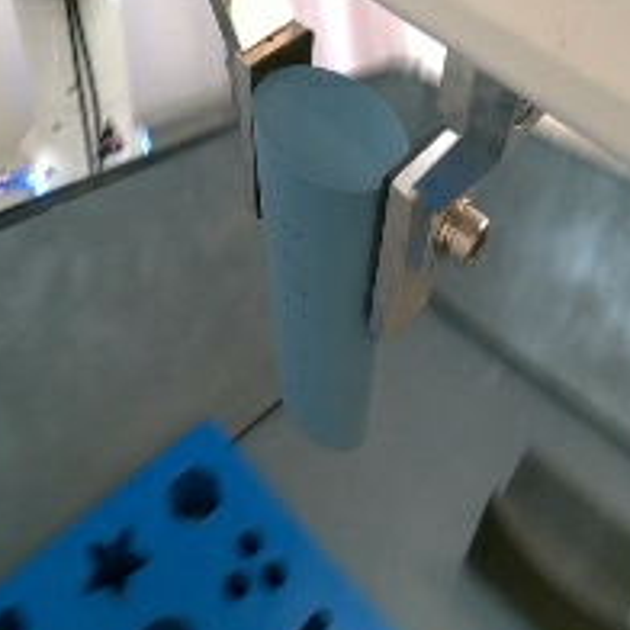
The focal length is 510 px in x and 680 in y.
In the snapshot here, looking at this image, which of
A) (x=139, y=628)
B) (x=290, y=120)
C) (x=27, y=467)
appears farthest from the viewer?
(x=27, y=467)

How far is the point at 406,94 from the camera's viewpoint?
2.277 feet

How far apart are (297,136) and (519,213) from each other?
57.2 centimetres

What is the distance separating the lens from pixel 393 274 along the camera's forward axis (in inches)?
4.67

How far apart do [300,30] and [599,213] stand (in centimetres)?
56.4

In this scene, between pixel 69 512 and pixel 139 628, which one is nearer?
pixel 139 628

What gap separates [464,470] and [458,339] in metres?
0.16

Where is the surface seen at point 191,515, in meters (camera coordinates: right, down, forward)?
(-0.106, 0.129, 0.421)

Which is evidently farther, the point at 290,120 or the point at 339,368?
the point at 339,368

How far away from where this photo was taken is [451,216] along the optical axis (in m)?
0.11

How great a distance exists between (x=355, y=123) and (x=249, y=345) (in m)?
0.39

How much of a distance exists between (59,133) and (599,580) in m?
0.65

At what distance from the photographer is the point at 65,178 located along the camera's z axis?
0.59 metres

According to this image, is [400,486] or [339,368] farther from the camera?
[400,486]

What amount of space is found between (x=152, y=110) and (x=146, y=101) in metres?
0.02

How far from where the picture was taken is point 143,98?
929mm

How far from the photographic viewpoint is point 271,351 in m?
0.52

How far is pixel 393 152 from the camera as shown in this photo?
118 millimetres

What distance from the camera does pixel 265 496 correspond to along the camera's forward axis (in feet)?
1.29

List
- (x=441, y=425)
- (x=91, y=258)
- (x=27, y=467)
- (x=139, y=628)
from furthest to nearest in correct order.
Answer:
(x=441, y=425) > (x=91, y=258) > (x=27, y=467) > (x=139, y=628)

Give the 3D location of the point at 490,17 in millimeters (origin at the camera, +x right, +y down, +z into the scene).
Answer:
(24, -31, 72)

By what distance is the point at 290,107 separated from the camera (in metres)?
0.12

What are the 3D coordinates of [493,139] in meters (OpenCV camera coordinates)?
(0.034, -0.025, 0.098)
